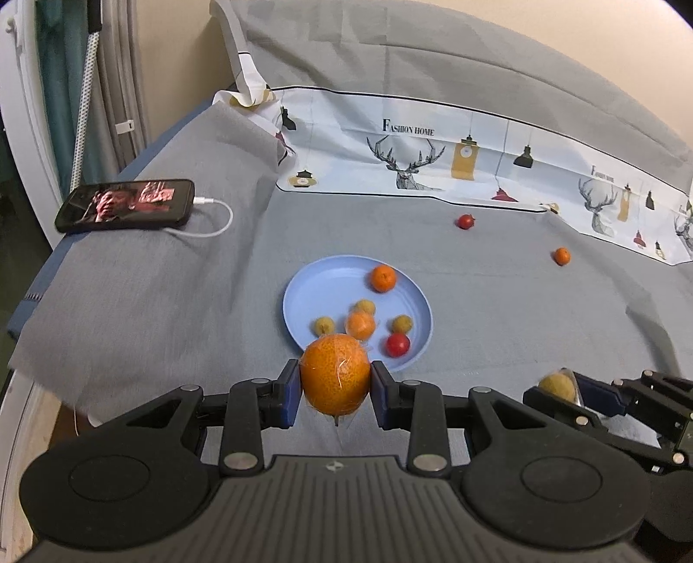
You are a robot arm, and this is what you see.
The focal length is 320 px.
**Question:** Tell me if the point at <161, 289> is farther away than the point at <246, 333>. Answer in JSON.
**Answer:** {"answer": false}

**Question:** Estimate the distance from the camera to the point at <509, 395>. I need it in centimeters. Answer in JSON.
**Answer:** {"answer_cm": 37.1}

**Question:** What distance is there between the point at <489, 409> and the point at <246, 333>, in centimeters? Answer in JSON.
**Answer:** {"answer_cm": 34.1}

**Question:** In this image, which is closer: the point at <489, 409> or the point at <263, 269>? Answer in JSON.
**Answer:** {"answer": "point at <489, 409>"}

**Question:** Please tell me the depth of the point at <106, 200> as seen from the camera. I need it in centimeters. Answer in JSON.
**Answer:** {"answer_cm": 27.6}

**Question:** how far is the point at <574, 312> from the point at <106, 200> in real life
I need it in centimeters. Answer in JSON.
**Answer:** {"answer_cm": 74.2}

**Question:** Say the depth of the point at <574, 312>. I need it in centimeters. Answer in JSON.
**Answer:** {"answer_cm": 48.4}

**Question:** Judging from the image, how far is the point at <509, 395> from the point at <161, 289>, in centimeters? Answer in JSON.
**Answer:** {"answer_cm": 42.9}

